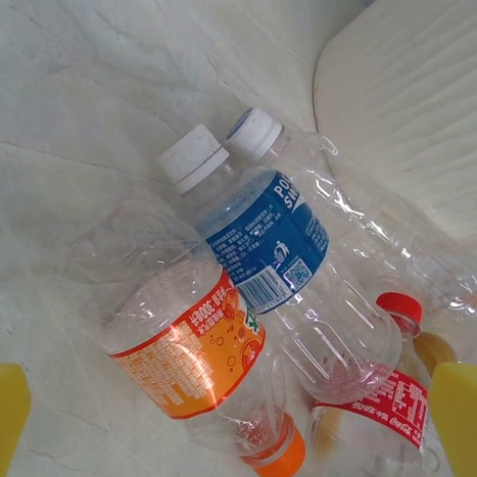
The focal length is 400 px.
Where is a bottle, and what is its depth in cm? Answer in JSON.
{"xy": [261, 229], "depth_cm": 17.9}
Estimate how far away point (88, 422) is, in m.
0.17
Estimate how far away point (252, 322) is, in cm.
17.5
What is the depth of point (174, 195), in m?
0.23
